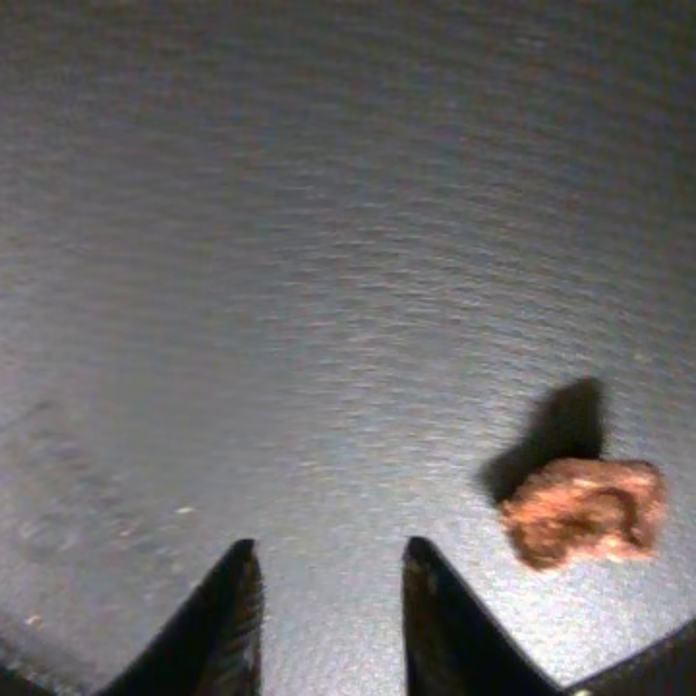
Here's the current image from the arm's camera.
The round black tray at pixel x=203, y=254 sits 88 millimeters from the gripper's fingertips.
